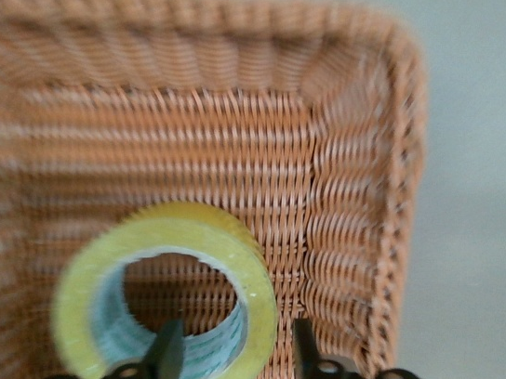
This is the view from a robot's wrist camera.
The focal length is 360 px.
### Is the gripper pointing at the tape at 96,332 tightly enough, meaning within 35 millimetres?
no

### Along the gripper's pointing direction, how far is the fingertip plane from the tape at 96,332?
Roughly 2.1 centimetres.

